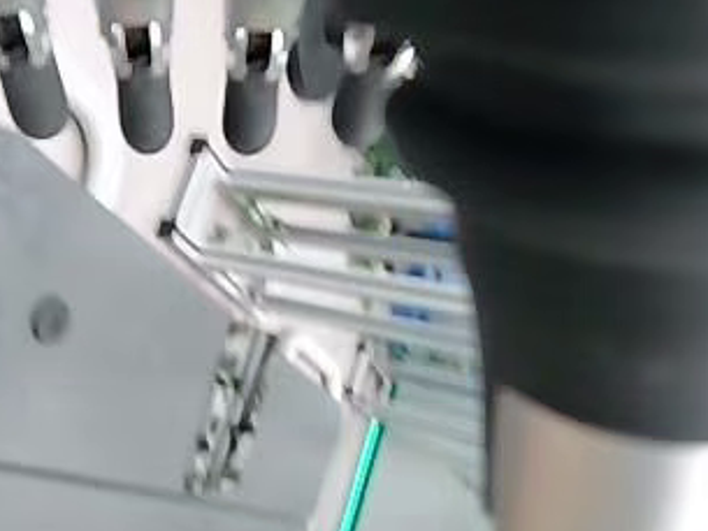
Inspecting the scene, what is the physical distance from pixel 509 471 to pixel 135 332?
0.372 meters

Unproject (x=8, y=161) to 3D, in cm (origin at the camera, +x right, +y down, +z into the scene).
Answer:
(-15.8, -5.0, 31.9)

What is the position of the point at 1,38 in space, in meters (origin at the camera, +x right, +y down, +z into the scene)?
(-0.069, -0.045, 0.139)

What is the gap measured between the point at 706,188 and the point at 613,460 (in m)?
0.023

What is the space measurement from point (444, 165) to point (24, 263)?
0.313 meters

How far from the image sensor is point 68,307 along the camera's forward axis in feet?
1.175

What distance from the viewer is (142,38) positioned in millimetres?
159

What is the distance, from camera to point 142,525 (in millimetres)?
429

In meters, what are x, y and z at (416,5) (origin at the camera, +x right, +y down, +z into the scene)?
(0.004, -0.020, 0.062)

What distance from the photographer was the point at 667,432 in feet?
0.196

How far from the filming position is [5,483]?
0.320 meters

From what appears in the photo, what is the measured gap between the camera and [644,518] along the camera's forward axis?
2.48 inches

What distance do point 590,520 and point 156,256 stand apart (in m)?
0.396

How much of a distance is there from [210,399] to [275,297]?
2.856 ft

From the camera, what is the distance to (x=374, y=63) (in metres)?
0.157

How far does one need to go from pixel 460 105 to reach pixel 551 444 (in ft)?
0.096

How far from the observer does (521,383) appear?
2.58 inches

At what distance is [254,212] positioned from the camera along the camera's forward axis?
4.756 ft
